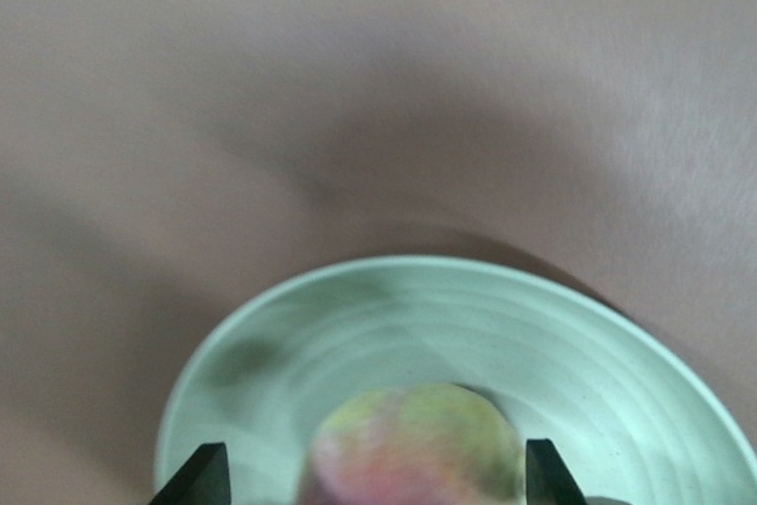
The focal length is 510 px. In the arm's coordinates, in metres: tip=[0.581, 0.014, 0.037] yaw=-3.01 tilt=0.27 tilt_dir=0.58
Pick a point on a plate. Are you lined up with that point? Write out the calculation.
Plate: at (578, 348)
Going straight down, the gripper lands at: (379, 457)
Gap right in the image ≈ 0.062 m
Gap up in the image ≈ 0.029 m
Image right, in the arm's axes = (cos(yaw), sin(yaw)) = (cos(-3.01), sin(-3.01)) = (-0.991, -0.131)
Image up, in the arm's axes = (-sin(yaw), cos(yaw)) = (0.131, -0.991)
Move = gap right × image right + gap up × image up = 0.062 × (-0.991, -0.131) + 0.029 × (0.131, -0.991) = (-0.058, -0.037) m
Goal = tip + move = (0.581, 0.014) + (-0.058, -0.037) = (0.523, -0.023) m
Distance to move = √((-0.058)² + (-0.037)²) = 0.069 m
Lined up (within 0.02 m)? 0.069 ≥ 0.02, so no
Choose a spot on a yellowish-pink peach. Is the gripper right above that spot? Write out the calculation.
Yellowish-pink peach: at (417, 480)
Going straight down, the gripper lands at: (379, 457)
Gap right in the image ≈ 0.014 m
Gap up in the image ≈ -0.002 m
Image right, in the arm's axes = (cos(yaw), sin(yaw)) = (cos(-3.01), sin(-3.01)) = (-0.991, -0.131)
Image up, in the arm's axes = (-sin(yaw), cos(yaw)) = (0.131, -0.991)
Move = gap right × image right + gap up × image up = 0.014 × (-0.991, -0.131) + (-0.002) × (0.131, -0.991) = (-0.014, 0.000) m
Goal = tip + move = (0.581, 0.014) + (-0.014, 0.000) = (0.567, 0.014) m
Distance to move = √((-0.014)² + 0.000²) = 0.014 m
Lined up (within 0.02 m)? 0.014 < 0.02, so yes
